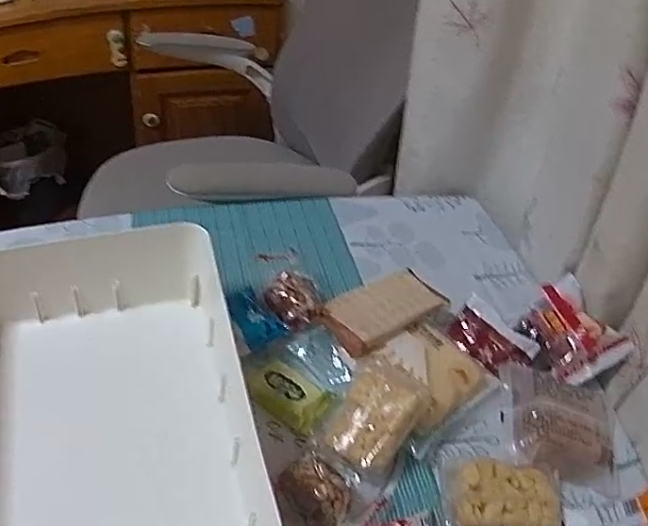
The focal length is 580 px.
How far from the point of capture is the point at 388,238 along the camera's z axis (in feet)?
2.156

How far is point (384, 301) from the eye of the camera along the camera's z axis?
20.40 inches

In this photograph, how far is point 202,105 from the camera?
4.419 feet

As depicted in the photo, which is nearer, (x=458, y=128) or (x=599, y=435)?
(x=599, y=435)

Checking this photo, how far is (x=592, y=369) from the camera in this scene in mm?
519

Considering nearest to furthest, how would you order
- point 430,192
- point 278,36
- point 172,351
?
1. point 172,351
2. point 430,192
3. point 278,36

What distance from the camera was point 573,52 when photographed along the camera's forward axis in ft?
1.782

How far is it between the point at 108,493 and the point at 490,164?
23.42 inches

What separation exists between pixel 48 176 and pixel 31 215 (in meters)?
0.140

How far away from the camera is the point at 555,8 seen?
1.826 ft

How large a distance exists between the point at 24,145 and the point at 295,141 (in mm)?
941

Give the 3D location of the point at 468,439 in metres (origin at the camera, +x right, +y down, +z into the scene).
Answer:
(0.124, 0.142, 0.464)

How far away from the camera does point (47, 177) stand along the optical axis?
1582 millimetres

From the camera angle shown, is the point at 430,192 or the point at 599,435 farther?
the point at 430,192

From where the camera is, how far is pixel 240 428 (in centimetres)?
39.0

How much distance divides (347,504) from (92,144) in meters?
1.605

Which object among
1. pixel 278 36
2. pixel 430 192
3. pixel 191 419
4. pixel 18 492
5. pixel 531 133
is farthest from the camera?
pixel 278 36

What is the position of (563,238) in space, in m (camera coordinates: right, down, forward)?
(0.262, -0.038, 0.604)

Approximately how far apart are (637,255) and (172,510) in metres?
0.464

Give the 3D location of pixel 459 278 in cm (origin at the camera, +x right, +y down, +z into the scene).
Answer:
(14.7, 1.3, 62.4)

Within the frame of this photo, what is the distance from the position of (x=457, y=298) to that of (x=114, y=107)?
1397 mm

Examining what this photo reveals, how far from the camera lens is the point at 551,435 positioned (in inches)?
17.03

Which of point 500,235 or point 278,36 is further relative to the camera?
point 278,36
